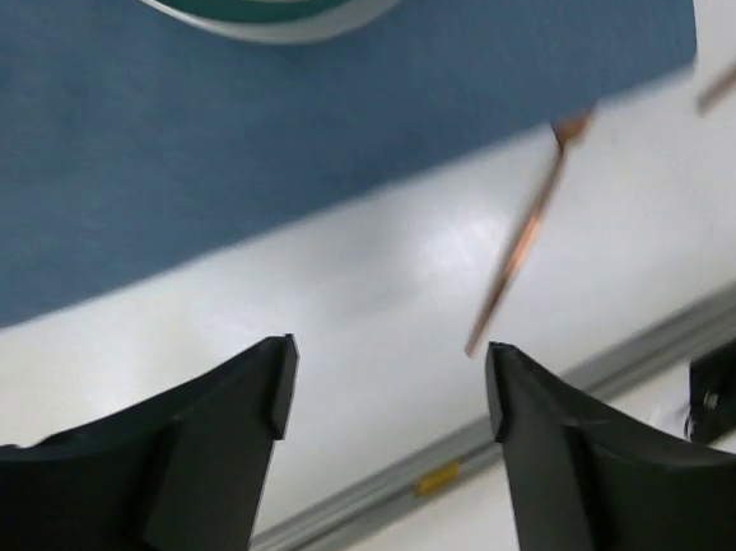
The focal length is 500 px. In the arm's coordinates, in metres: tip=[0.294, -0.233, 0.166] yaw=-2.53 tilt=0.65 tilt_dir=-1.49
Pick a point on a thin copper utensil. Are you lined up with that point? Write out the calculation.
Thin copper utensil: at (569, 131)
Where the gripper would land if it went straight down: (301, 242)
Offset right in the picture ≈ 0.175 m
Offset up in the picture ≈ 0.061 m
Picture right, in the arm's axes = (cos(yaw), sin(yaw)) = (cos(-2.53), sin(-2.53)) = (-0.819, -0.574)
Picture up, in the arm's axes = (-sin(yaw), cos(yaw)) = (0.574, -0.819)
Move = offset right × picture right + offset up × picture up = 0.175 × (-0.819, -0.574) + 0.061 × (0.574, -0.819) = (-0.108, -0.150) m
Goal = tip + move = (0.294, -0.233) + (-0.108, -0.150) = (0.186, -0.383) m
Distance to move = √((-0.108)² + (-0.150)²) = 0.185 m
Lined up (within 0.02 m)? 0.185 ≥ 0.02, so no
